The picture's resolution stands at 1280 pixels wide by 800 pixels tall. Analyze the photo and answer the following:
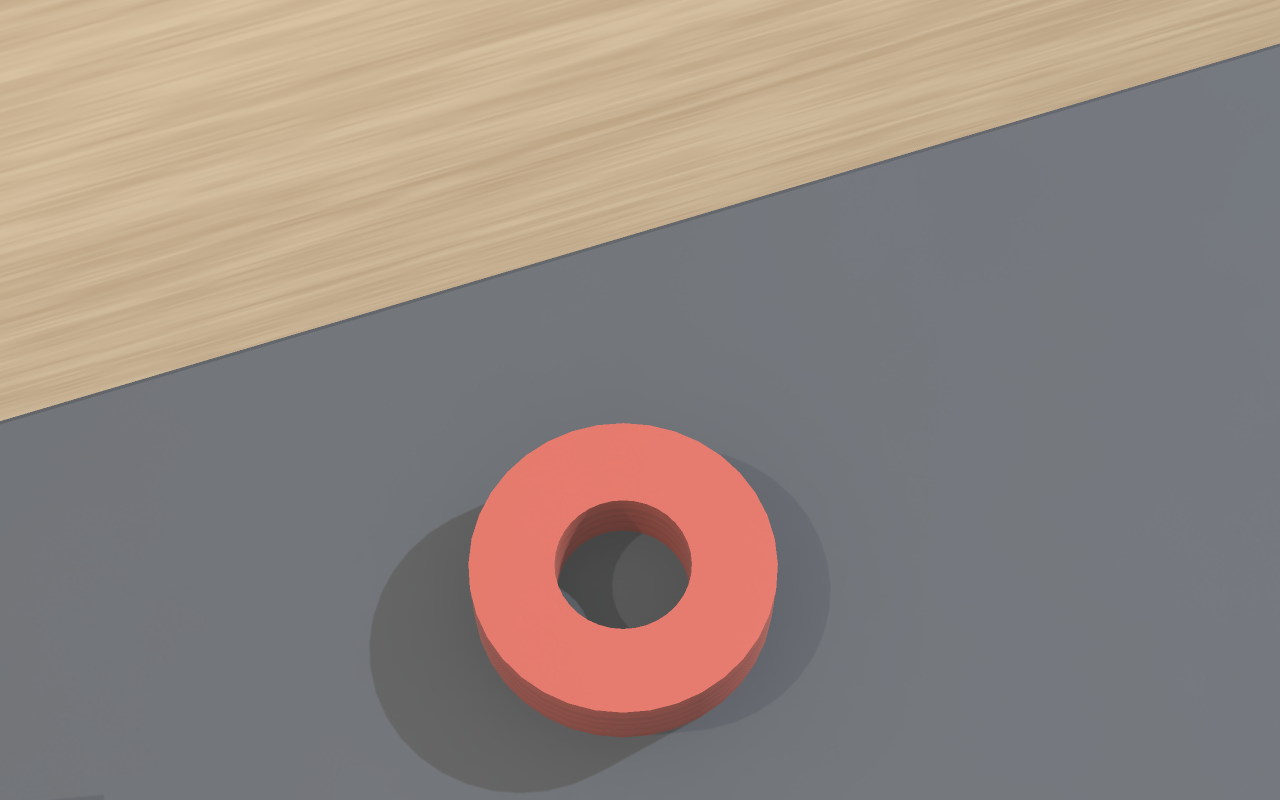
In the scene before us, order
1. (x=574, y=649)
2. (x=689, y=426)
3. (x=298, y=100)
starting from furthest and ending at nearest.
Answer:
1. (x=298, y=100)
2. (x=689, y=426)
3. (x=574, y=649)

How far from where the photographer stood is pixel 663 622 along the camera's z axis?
539mm

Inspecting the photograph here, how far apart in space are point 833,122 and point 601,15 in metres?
0.195

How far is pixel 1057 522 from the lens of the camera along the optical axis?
570 millimetres

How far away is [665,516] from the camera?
551 mm

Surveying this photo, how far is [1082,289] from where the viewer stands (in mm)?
598

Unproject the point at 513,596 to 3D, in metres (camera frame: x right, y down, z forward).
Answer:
(-0.029, 0.045, 0.541)

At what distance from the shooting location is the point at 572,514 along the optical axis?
550mm

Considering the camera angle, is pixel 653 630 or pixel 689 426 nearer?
pixel 653 630

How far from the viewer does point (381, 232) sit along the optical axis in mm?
1139

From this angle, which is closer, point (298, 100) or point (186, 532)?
point (186, 532)

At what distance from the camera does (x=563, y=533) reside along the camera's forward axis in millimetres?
548

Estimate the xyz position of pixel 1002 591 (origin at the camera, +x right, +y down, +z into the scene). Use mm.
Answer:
(87, 46, 562)

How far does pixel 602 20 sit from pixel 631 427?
512mm

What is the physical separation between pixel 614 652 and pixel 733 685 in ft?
0.103

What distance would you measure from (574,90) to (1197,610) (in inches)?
22.89

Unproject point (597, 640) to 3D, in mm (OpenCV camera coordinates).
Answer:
(-10, 55, 537)

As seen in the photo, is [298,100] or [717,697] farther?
[298,100]

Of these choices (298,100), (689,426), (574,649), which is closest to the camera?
(574,649)

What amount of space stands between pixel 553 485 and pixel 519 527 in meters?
0.013

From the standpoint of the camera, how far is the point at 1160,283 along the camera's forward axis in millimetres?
598

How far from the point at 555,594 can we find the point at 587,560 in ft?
0.084

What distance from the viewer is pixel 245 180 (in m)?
1.059
